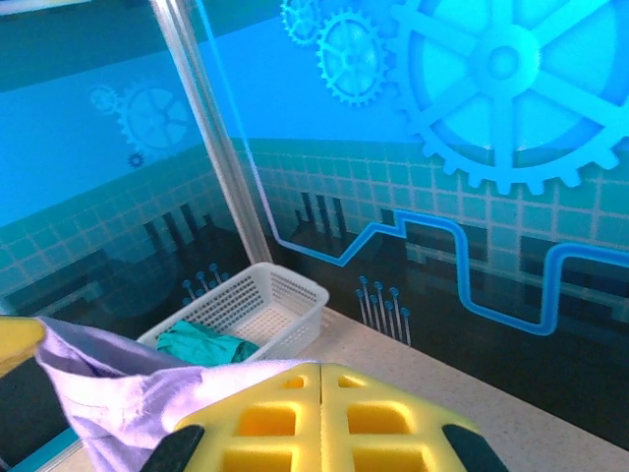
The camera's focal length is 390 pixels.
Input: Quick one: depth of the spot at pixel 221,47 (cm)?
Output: Around 70.9 centimetres.
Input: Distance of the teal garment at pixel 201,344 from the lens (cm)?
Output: Around 73.6 centimetres.
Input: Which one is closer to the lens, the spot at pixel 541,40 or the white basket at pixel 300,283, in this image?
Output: The spot at pixel 541,40.
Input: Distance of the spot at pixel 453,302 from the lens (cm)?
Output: Around 59.4 centimetres.
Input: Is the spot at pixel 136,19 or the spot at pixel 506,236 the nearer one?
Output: The spot at pixel 506,236.
